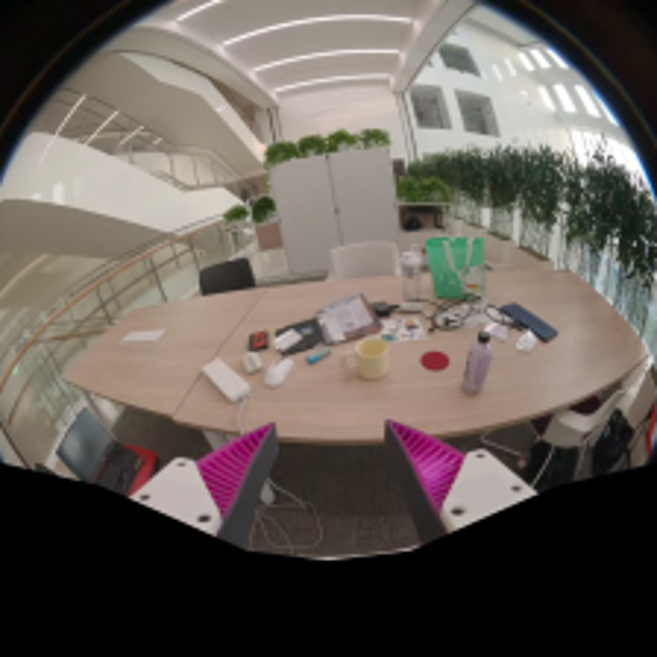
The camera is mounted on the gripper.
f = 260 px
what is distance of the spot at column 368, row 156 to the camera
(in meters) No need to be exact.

2.72 m

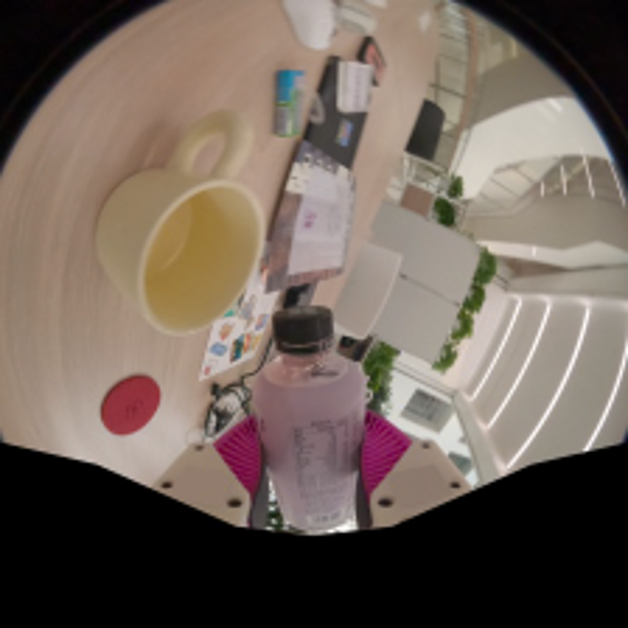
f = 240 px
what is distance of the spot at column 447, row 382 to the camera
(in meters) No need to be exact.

5.30 m

